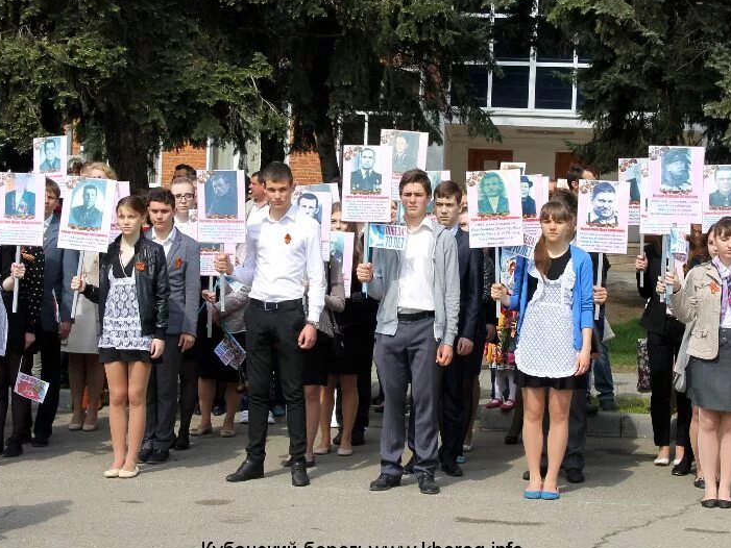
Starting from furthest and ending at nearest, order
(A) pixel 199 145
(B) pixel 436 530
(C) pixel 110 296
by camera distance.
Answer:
(A) pixel 199 145 → (C) pixel 110 296 → (B) pixel 436 530

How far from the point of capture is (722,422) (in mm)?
8678

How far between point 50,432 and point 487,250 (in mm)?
3823

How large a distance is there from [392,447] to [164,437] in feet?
6.25

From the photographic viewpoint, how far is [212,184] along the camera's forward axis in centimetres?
1009

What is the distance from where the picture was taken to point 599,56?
1779 centimetres

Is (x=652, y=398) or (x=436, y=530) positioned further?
(x=652, y=398)

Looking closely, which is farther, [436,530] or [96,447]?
[96,447]

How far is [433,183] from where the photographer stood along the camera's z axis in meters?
10.8

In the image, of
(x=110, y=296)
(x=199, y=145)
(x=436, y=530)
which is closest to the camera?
(x=436, y=530)

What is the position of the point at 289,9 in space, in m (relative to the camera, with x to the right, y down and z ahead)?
(-0.98, -3.41, 17.38)

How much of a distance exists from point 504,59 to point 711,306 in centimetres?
2071

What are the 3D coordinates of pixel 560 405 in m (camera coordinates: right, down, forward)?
(1.26, 0.85, 8.68)

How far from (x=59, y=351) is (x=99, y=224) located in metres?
1.69

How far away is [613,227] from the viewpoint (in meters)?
9.56

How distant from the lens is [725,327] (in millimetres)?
8660

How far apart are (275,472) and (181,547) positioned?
2.37 metres

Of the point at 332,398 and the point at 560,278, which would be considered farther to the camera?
the point at 332,398

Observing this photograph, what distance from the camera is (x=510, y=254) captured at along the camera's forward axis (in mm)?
10918

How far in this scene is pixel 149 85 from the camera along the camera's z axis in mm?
16934

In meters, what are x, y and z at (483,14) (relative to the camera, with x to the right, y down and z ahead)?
(1.81, -3.99, 20.65)

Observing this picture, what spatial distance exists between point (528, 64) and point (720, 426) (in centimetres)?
2130

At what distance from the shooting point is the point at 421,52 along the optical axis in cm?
1959
